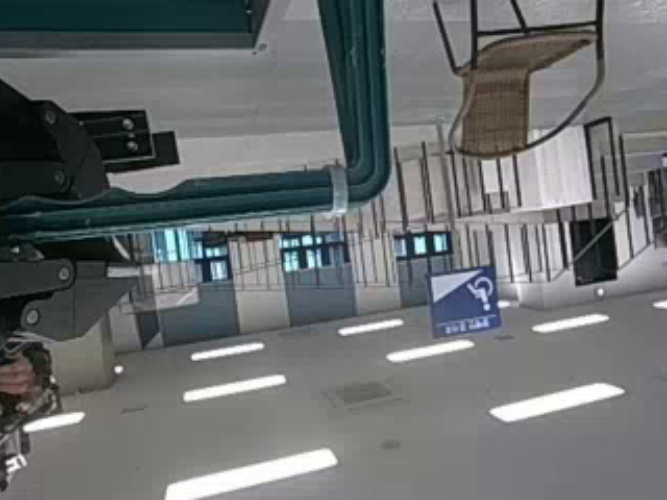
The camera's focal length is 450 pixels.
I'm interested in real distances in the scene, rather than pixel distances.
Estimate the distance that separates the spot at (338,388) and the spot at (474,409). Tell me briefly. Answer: The distance is about 1.51 m.
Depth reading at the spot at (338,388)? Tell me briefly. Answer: Looks like 4.90 m.
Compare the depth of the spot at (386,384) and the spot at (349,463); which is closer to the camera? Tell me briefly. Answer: Should be the spot at (349,463).
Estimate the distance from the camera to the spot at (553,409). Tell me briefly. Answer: 3.71 m from the camera.
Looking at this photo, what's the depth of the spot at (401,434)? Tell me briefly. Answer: The depth is 3.67 m.
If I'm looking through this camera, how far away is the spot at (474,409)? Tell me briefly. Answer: 3.94 m.
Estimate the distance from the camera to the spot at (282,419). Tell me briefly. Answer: Its depth is about 4.27 m.
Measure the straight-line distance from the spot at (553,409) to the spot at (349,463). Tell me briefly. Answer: I get 1.75 m.
